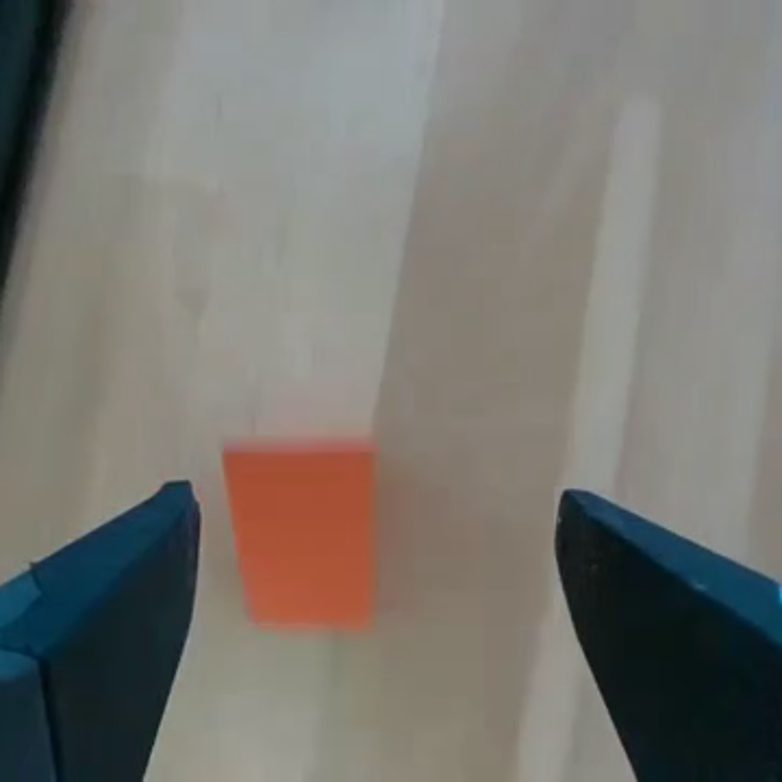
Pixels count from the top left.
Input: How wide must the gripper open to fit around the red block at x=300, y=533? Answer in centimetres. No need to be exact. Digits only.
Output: 3
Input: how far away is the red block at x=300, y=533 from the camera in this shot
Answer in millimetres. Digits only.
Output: 162
